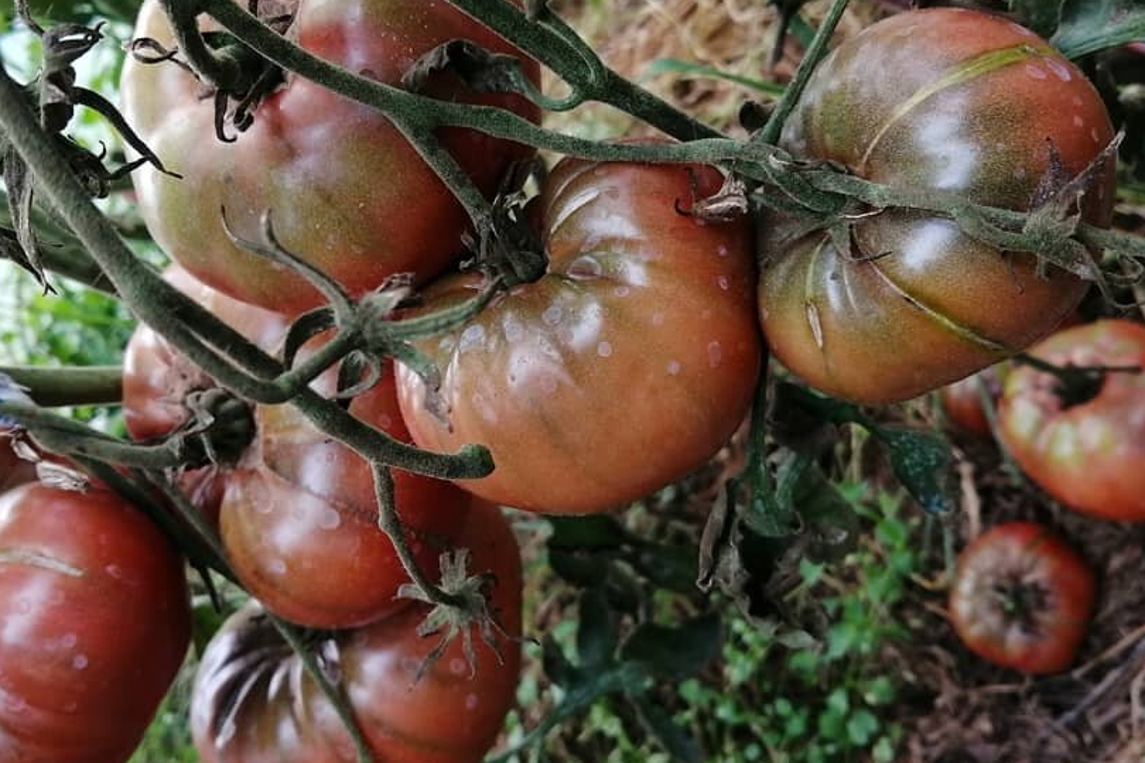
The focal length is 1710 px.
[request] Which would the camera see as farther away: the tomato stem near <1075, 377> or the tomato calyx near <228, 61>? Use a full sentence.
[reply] Between the tomato stem near <1075, 377> and the tomato calyx near <228, 61>, the object deeper in the scene is the tomato stem.
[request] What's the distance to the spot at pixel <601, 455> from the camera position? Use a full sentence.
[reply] The distance from the camera to the spot at pixel <601, 455> is 367 mm.
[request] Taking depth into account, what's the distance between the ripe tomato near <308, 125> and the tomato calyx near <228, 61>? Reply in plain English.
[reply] Straight-line distance, the ripe tomato near <308, 125> to the tomato calyx near <228, 61>: 22 mm.
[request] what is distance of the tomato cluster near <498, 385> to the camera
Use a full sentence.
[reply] The tomato cluster near <498, 385> sits 366 mm from the camera.
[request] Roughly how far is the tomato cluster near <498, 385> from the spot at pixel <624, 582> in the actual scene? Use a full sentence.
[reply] A straight line from the tomato cluster near <498, 385> to the spot at pixel <624, 582> would be 232 mm long.
